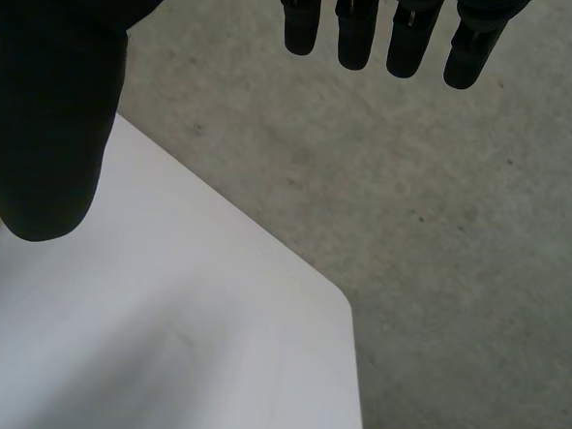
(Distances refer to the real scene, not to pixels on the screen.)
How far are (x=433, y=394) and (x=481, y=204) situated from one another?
431mm

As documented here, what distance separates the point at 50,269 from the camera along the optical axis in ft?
1.11

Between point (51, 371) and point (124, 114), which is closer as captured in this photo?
point (51, 371)

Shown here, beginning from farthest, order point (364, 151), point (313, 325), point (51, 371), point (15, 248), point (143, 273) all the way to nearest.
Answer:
point (364, 151), point (313, 325), point (143, 273), point (15, 248), point (51, 371)

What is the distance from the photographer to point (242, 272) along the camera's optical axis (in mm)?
561

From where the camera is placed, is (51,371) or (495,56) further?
(495,56)

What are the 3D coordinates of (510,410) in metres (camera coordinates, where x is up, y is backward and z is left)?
(-0.417, -0.819, -0.479)

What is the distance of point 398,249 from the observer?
2.429ft

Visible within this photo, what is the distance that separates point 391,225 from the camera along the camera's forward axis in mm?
727

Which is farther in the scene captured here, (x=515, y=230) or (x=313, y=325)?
(x=515, y=230)

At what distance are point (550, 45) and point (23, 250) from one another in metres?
0.78

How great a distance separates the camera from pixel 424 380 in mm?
823

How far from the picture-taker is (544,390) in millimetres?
796

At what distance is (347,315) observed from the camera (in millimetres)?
699

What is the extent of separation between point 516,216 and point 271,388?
0.55 meters

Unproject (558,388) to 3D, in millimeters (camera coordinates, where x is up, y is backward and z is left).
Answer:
(-358, -790, -561)

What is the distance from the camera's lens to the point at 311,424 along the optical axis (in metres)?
0.41

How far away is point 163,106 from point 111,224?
342 millimetres

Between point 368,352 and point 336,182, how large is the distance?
0.38 meters

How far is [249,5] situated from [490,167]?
506mm

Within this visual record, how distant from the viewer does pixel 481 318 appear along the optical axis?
0.76 meters

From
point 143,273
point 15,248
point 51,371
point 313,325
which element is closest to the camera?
point 51,371

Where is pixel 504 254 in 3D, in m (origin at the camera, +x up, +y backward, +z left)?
(-0.075, -0.718, -0.412)
